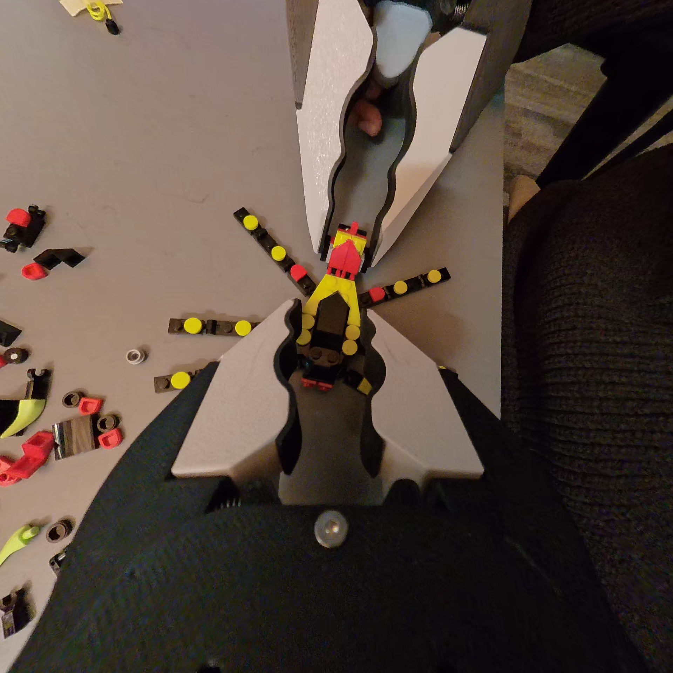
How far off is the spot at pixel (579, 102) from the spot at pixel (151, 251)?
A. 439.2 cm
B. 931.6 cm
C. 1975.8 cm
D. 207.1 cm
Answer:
D
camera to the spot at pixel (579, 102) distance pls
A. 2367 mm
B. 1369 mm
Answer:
B
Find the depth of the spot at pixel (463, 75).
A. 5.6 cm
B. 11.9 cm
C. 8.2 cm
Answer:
B
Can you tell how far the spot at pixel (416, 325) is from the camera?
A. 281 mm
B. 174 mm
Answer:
B
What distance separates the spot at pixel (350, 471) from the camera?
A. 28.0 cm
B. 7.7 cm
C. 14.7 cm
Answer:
C
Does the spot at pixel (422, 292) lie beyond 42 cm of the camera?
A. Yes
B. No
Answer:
B
